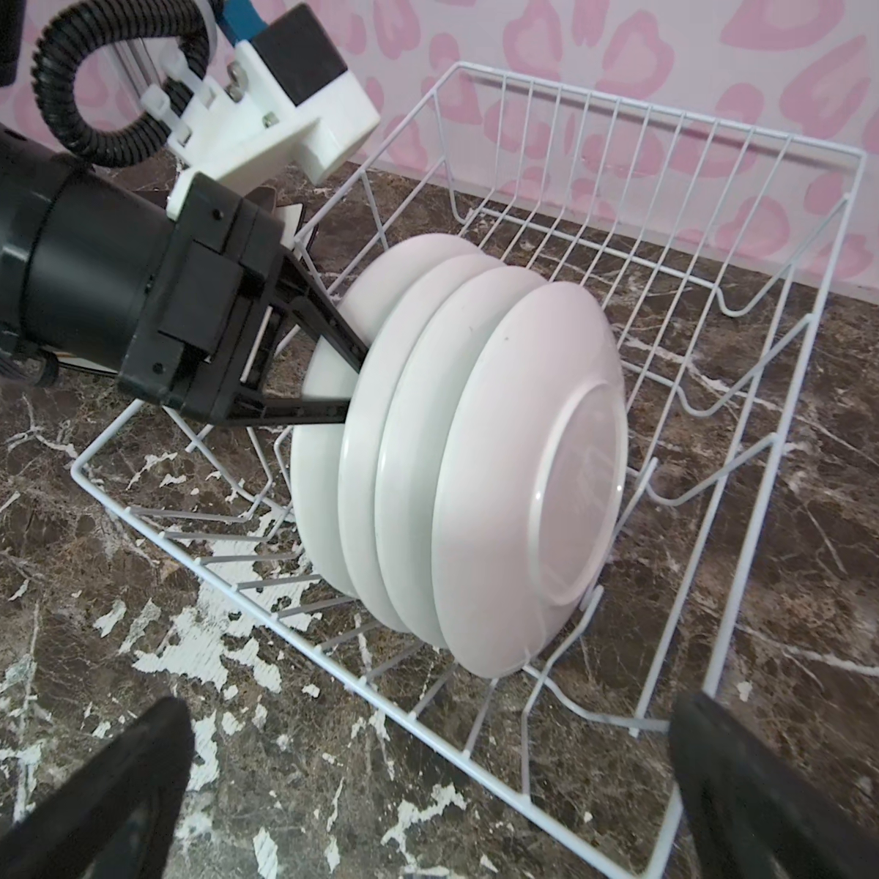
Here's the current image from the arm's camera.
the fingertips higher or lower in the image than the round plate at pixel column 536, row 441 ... Lower.
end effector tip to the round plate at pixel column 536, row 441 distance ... 132 mm.
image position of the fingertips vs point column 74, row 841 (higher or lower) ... Higher.
